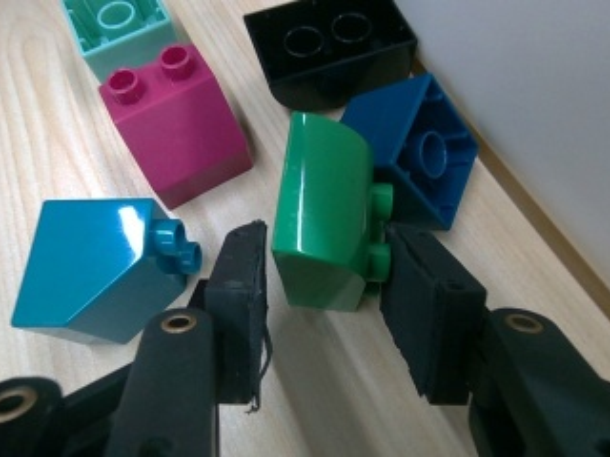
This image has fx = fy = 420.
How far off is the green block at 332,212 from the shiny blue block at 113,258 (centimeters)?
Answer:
5.3 cm
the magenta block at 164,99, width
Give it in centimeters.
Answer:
3.1 cm
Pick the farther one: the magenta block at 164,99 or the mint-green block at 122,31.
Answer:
the mint-green block
